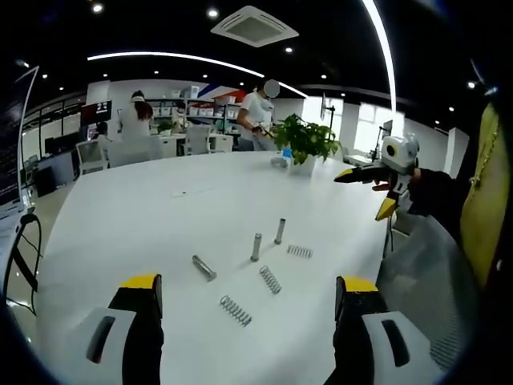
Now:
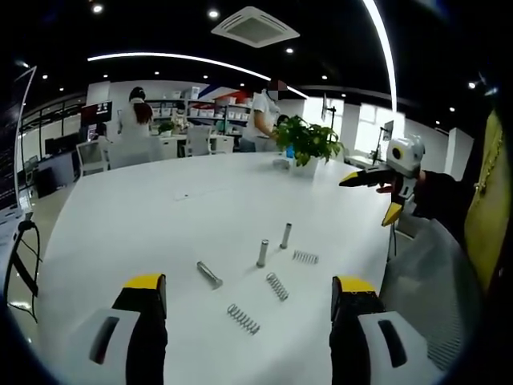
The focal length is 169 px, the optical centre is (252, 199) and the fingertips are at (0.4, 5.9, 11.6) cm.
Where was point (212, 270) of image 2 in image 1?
[207, 264]
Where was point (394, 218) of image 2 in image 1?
[389, 213]
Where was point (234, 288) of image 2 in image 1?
[228, 280]
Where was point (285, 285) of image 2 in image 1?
[278, 278]
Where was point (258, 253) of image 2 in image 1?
[252, 247]
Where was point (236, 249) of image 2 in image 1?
[230, 243]
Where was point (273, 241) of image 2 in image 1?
[267, 236]
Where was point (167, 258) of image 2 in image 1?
[164, 254]
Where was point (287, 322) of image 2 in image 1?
[279, 315]
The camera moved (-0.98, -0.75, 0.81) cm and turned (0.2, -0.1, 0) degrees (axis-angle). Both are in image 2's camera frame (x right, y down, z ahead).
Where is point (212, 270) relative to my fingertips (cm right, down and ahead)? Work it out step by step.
Same point in image 1: (207, 264)
Lens distortion: small
Corrected for the turn = (207, 264) rotated by (-0.2, 0.1, 0) degrees = (207, 265)
Shift in x = 207 - 212 = -5 px, too small to triangulate
Estimated depth ≈ 27.2 cm
Right of the camera ≈ -7.0 cm
Down from the camera ≈ 12.4 cm
Offset = (right, down, depth) - fingertips = (-7.0, 12.4, 27.2) - (0.4, 5.9, 11.6) = (-7.4, 6.5, 15.6) cm
Between the fingers? no
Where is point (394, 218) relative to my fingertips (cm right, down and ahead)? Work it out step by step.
Same point in image 1: (389, 213)
Lens distortion: too large to triangulate
Estimated depth ≈ 20.3 cm
Right of the camera ≈ 23.3 cm
Down from the camera ≈ 3.2 cm
Offset = (right, down, depth) - fingertips = (23.3, 3.2, 20.3) - (0.4, 5.9, 11.6) = (22.9, -2.7, 8.7) cm
Between the fingers? no
